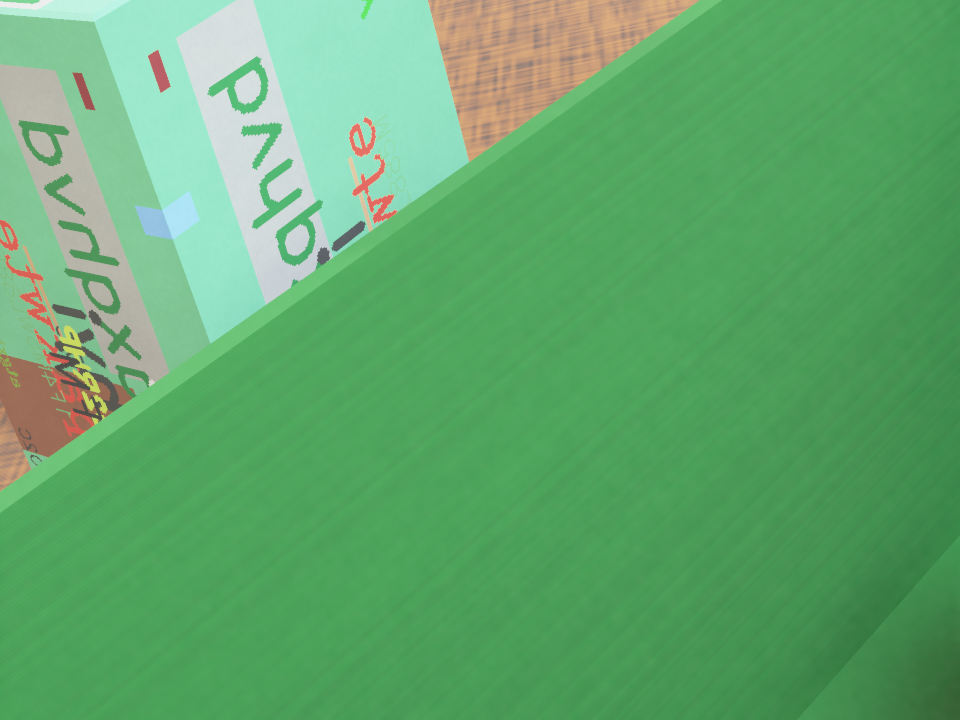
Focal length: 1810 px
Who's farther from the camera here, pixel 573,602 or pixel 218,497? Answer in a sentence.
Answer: Pixel 573,602 sits farther back.
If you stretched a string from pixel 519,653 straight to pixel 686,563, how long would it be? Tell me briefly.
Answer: Roughly 0.049 meters.
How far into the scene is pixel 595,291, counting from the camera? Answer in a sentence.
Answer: I'd estimate 0.321 meters.
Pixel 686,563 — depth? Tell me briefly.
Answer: Roughly 0.360 meters from the viewpoint.
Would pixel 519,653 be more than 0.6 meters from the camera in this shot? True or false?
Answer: false
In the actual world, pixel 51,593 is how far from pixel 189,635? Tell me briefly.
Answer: Approximately 0.027 meters.
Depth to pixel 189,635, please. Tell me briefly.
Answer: Maybe 0.268 meters.
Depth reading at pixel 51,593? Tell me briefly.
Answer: Depth: 0.248 meters.
